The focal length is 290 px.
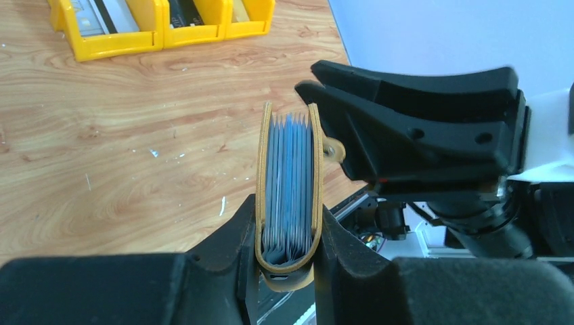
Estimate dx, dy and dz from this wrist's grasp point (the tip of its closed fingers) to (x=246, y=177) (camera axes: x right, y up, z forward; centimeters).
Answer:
(-8.4, -0.4, 38.9)

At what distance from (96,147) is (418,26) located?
2.678 feet

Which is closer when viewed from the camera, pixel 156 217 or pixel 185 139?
pixel 156 217

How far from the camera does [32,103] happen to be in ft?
1.15

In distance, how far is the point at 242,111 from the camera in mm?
563

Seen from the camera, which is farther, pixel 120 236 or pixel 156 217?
pixel 156 217

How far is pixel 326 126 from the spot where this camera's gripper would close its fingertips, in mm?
70

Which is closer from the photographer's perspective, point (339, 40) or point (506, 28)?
point (506, 28)

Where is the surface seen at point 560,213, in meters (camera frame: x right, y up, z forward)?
(0.167, -0.030, 0.180)

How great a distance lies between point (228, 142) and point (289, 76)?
244mm

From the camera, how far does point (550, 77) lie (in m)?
0.65

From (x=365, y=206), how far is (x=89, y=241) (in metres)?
0.58

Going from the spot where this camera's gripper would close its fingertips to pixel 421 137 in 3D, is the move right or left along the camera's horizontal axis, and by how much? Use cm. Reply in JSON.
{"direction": "right", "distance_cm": 7.3}

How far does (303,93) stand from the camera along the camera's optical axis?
188mm

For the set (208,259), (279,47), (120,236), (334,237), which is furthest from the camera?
(279,47)

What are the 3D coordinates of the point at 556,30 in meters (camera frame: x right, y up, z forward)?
(0.571, 0.292, 0.626)

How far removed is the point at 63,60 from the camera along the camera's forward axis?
381 millimetres

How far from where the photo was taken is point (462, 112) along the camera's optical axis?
175 millimetres

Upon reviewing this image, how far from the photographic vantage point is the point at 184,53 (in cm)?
50.3

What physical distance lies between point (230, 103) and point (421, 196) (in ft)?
1.42

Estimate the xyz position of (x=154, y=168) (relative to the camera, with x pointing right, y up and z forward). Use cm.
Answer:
(-20.4, -0.5, 43.2)

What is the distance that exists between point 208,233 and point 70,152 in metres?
0.22

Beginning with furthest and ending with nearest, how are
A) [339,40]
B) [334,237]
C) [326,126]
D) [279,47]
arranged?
[339,40] > [279,47] > [326,126] > [334,237]

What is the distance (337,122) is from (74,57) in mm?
396

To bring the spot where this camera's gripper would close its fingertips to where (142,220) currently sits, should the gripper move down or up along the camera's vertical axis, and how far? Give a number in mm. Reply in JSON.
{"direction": "down", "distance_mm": 58}

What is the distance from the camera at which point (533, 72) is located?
2.199ft

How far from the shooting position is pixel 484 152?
0.14 meters
